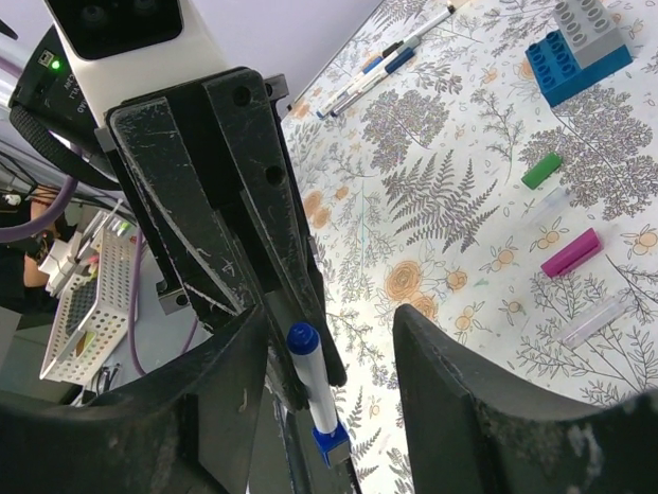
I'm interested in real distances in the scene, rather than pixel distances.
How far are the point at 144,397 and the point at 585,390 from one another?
27.8 cm

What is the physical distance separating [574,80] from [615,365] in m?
0.226

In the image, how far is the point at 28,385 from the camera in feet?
7.305

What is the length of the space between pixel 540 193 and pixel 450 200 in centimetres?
8.4

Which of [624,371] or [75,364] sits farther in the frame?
[75,364]

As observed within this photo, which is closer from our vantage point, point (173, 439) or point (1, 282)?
point (173, 439)

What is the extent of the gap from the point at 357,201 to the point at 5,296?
1.440 metres

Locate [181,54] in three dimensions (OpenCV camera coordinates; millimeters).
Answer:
(-56, -73, 175)

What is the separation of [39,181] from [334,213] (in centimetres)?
62.6

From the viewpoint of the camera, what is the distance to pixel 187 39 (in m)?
0.174

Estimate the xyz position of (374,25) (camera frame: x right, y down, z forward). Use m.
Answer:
(0.070, -0.336, 0.698)

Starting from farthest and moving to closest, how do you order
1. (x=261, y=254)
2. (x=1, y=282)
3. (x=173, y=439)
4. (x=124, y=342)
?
1. (x=1, y=282)
2. (x=124, y=342)
3. (x=261, y=254)
4. (x=173, y=439)

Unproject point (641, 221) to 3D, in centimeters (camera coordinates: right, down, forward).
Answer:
(20.2, -1.7, 29.2)

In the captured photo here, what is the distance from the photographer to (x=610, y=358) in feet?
0.882

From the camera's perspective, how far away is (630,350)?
26.3 cm

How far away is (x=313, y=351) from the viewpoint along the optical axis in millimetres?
136

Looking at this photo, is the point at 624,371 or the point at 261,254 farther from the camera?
the point at 624,371

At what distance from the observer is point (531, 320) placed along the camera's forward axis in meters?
0.315

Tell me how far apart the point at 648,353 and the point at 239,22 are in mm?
763

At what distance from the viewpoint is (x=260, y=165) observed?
17.4 centimetres

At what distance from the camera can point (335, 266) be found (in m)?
0.500

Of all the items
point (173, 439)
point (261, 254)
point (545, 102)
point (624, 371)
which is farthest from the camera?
point (545, 102)

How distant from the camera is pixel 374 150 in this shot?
1.793 feet
